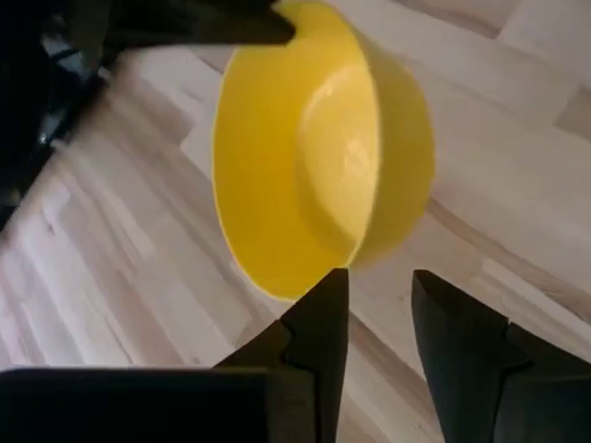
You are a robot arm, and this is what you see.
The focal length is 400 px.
what's the side-to-side gap from the fingers to the yellow bowl seen at [324, 158]
Answer in cm. Use a full sentence.
The side-to-side move that centers the gripper on the yellow bowl seen at [324, 158] is 2.2 centimetres to the left.
in gripper-cam coordinates, is the yellow bowl seen at [324, 158] an up move or a down move? Use a full sentence.
To line up on the yellow bowl seen at [324, 158], the camera view shows the gripper should go up.
Question for the scene: gripper goes 5 centimetres ahead in its facing direction — is the yellow bowl seen at [324, 158] still beyond it?
yes
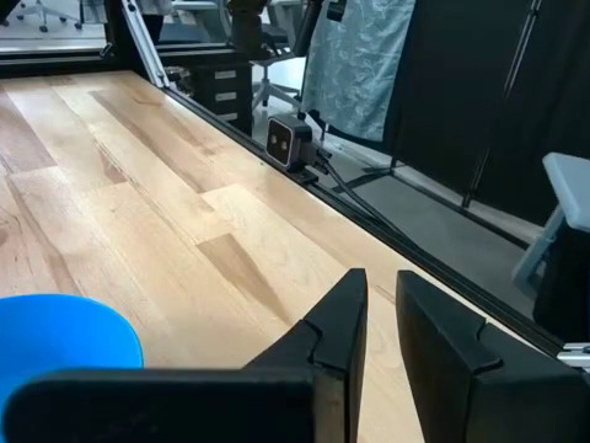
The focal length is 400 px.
what's the side-to-side gap from the fingers to the blue bowl seen at [27, 336]
Answer in cm. Use a full sentence.
The side-to-side move that centers the gripper on the blue bowl seen at [27, 336] is 17.6 centimetres to the left.
in gripper-cam coordinates, is the blue bowl seen at [27, 336] an up move or a down move? Use a full sentence.
To line up on the blue bowl seen at [27, 336], the camera view shows the gripper should go down.
Question for the scene: gripper goes 4 centimetres ahead in its facing direction — is the blue bowl seen at [27, 336] still beyond it?
yes
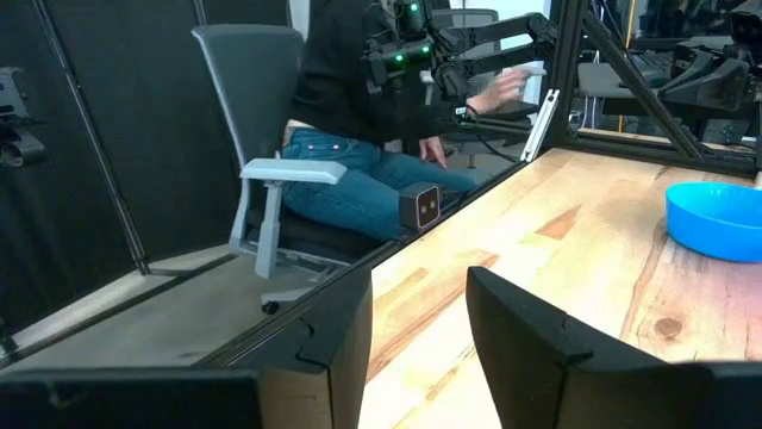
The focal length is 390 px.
what's the side-to-side gap from the fingers to the blue bowl seen at [716, 221]
Answer in cm. Use a full sentence.
The side-to-side move that centers the gripper on the blue bowl seen at [716, 221] is 31.5 centimetres to the right.
Question for the scene: gripper goes 50 centimetres ahead in its facing direction — is the blue bowl seen at [716, 221] still beyond it?
no
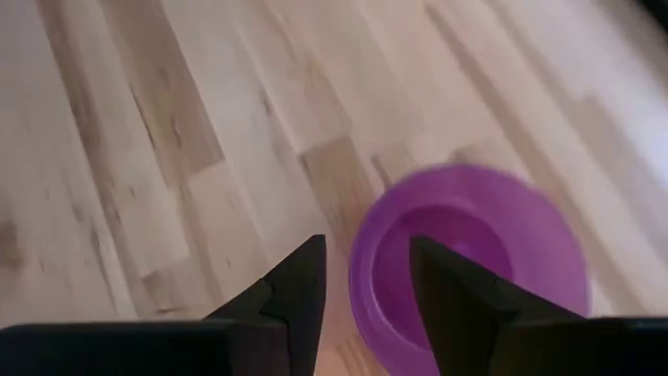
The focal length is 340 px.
what's the side-to-side gap from the fingers to the purple bowl seen at [462, 204]
Answer in cm. Use a full sentence.
The side-to-side move that centers the gripper on the purple bowl seen at [462, 204] is 6.9 centimetres to the right.
Question for the scene: gripper goes 5 centimetres ahead in its facing direction — is the purple bowl seen at [462, 204] still beyond it?
yes
